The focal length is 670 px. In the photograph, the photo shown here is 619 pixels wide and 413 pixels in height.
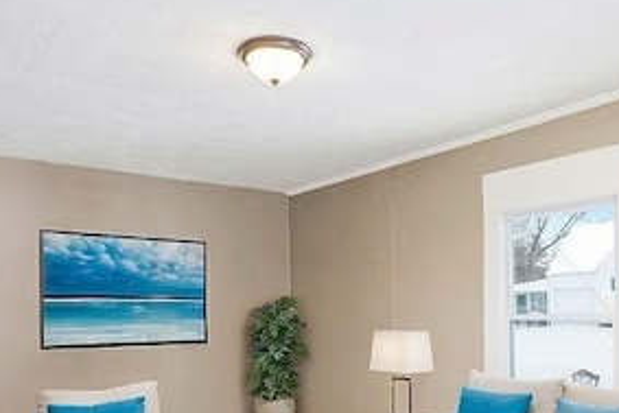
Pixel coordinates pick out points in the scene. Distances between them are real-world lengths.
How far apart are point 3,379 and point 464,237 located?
3.41 meters

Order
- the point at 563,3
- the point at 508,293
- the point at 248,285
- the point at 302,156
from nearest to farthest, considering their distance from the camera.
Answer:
the point at 563,3 → the point at 508,293 → the point at 302,156 → the point at 248,285

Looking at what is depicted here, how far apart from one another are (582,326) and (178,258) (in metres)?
3.28

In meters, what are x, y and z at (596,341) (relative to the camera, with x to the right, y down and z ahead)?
(1.72, 0.82, 3.88)

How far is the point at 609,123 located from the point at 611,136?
0.25 feet

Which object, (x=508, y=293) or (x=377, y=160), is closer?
(x=508, y=293)

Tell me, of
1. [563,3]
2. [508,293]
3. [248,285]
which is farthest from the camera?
[248,285]

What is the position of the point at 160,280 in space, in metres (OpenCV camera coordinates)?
(-1.23, 0.64, 5.58)

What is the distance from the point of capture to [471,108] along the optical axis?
403cm

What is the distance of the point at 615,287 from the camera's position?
3.72 m

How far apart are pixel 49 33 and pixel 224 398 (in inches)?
146

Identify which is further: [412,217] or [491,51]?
[412,217]

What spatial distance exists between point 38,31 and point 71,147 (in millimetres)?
1934

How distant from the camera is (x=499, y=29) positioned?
296 centimetres

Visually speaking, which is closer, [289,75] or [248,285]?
[289,75]

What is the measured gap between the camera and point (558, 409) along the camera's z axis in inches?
130

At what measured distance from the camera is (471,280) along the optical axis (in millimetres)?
4544

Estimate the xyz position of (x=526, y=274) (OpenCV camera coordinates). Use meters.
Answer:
(1.42, 0.45, 4.31)

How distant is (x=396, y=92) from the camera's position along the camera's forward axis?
3.76 meters

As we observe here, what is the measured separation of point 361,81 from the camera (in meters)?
3.60

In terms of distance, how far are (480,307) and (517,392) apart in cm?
90

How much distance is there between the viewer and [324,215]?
6.00 m

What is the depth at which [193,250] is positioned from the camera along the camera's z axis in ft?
19.0
